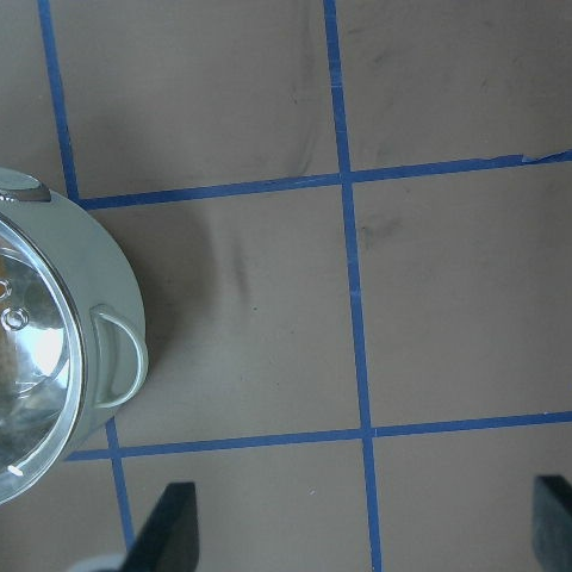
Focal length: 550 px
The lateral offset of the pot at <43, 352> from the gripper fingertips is 24.9 cm left.
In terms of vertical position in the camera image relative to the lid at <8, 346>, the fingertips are further down.
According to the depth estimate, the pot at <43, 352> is 47.0 cm from the camera.
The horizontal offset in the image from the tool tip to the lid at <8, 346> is 27.4 cm left.
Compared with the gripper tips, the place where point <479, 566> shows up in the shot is lower.
